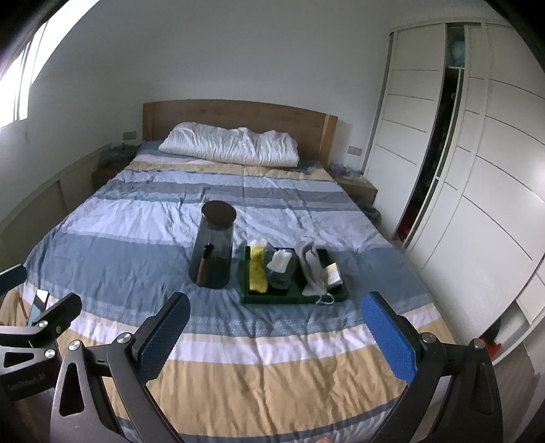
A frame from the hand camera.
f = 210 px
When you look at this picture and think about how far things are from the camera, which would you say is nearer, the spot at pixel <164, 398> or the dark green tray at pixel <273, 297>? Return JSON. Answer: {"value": "spot at pixel <164, 398>"}
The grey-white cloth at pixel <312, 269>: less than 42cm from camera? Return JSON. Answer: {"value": false}
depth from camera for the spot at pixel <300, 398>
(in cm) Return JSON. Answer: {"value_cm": 36.5}
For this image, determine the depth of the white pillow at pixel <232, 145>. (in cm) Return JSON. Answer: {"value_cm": 145.0}
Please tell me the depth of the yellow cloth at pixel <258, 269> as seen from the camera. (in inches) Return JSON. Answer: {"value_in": 25.4}
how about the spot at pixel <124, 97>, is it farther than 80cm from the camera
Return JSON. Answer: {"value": true}
